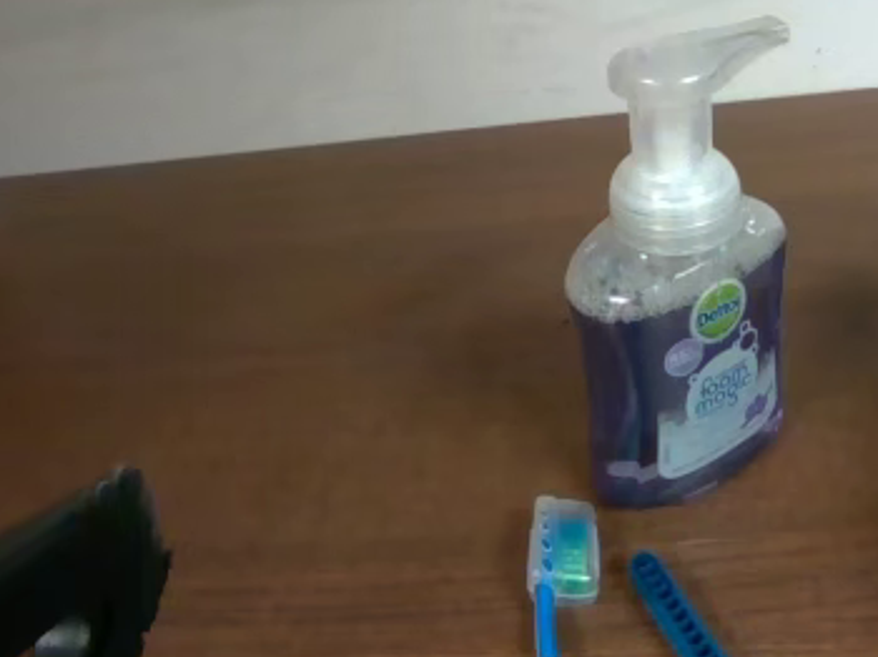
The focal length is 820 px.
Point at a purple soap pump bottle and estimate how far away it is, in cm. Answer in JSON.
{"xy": [676, 267], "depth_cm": 25.5}
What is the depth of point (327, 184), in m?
0.587
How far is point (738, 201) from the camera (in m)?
0.265
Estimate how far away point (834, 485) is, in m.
0.302
